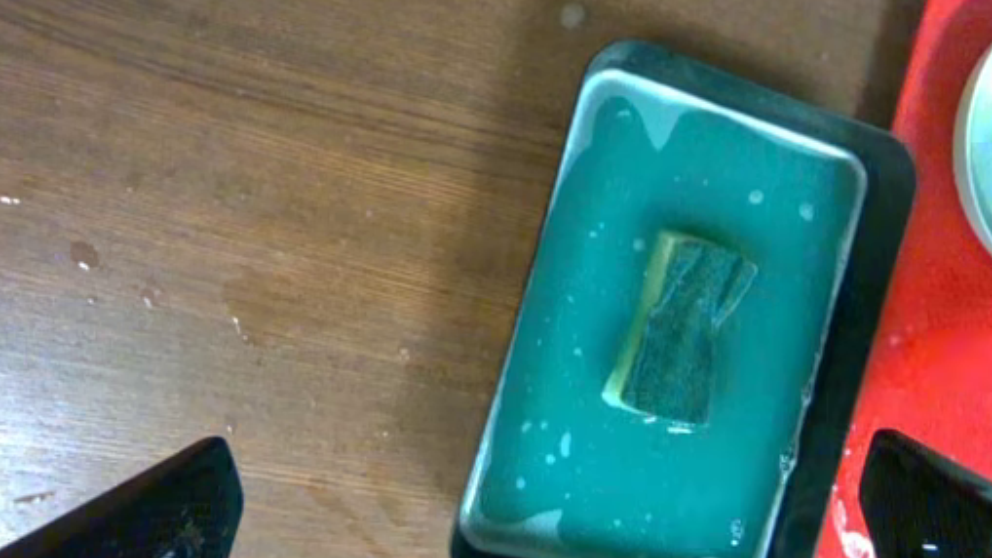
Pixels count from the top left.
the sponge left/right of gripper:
Right
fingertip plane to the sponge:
8.1 in
